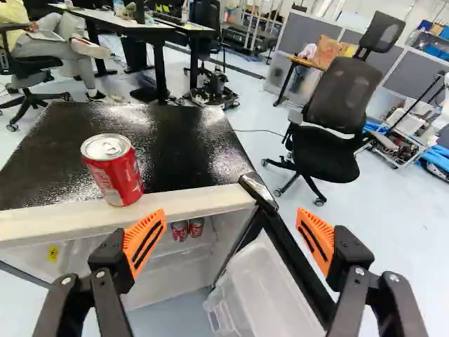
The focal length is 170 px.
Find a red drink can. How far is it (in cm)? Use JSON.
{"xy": [116, 173], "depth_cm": 21.8}
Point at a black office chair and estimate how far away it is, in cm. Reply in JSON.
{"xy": [337, 97], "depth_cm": 117.1}
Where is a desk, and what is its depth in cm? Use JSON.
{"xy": [126, 24], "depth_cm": 128.3}
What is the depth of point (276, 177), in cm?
160.9
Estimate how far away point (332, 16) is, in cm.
280.1
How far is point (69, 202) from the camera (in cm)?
25.1
